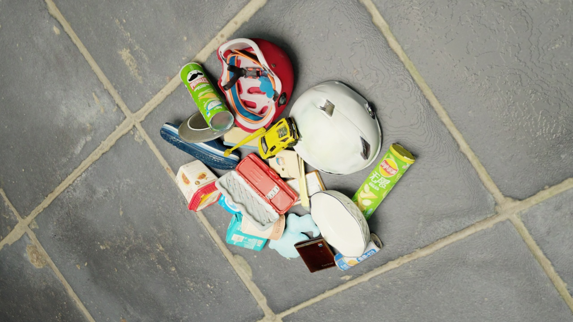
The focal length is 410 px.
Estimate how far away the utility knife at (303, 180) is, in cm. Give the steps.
Edges: (299, 156), (306, 210)
True span across the view ~ 15.3 cm
Span in pixels = sqrt((306 - 299)**2 + (210 - 156)**2) = 54 px
Depth = focal length * true span / span in pixels = 410 * 15.3 / 54 = 116.2 cm
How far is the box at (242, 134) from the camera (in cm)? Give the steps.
Edges: (223, 135), (258, 139)
True span across the view ~ 10.0 cm
Span in pixels = sqrt((258 - 223)**2 + (139 - 135)**2) = 35 px
Depth = focal length * true span / span in pixels = 410 * 10.0 / 35 = 117.1 cm
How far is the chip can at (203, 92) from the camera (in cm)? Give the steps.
Edges: (185, 64), (226, 129)
True span across the view ~ 21.1 cm
Span in pixels = sqrt((226 - 185)**2 + (129 - 64)**2) = 77 px
Depth = focal length * true span / span in pixels = 410 * 21.1 / 77 = 112.4 cm
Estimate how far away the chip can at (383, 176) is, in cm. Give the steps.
Edges: (406, 149), (359, 208)
True span across the view ~ 19.7 cm
Span in pixels = sqrt((406 - 359)**2 + (208 - 149)**2) = 75 px
Depth = focal length * true span / span in pixels = 410 * 19.7 / 75 = 107.7 cm
